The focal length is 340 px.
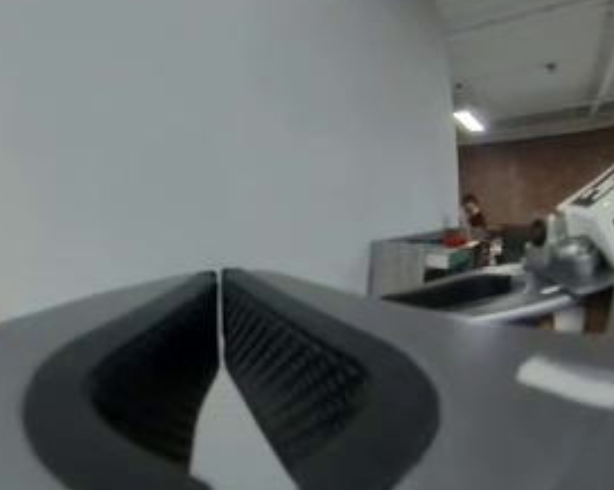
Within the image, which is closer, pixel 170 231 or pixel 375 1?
pixel 170 231

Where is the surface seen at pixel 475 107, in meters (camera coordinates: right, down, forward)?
(2.294, -1.617, 4.259)

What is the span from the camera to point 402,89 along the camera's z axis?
1059 mm

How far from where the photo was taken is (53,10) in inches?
9.55

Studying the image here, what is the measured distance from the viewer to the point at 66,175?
0.31 meters

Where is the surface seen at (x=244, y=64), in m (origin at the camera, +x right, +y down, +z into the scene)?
(-0.092, -0.291, 0.498)

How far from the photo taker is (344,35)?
75.4 cm

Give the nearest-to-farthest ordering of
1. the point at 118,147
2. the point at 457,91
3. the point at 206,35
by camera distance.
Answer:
the point at 118,147 < the point at 206,35 < the point at 457,91

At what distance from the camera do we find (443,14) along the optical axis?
215.6 cm

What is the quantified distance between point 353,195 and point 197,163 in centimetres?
44.5

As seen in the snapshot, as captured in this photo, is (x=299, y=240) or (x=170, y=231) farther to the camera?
(x=299, y=240)

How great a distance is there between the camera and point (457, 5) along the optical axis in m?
2.04

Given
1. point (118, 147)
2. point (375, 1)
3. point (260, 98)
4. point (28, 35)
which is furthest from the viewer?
point (375, 1)

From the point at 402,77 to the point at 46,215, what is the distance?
1105 mm

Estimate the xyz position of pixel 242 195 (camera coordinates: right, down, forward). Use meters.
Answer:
(-0.099, -0.075, 0.532)

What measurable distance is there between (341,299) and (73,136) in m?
0.35

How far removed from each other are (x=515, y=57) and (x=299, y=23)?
3.26 m

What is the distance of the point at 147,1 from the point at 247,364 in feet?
1.50

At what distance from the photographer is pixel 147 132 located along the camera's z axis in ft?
1.25

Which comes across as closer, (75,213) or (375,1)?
(75,213)

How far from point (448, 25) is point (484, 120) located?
102.99 inches

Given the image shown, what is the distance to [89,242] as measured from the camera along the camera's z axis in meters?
0.35

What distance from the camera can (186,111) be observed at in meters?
0.42
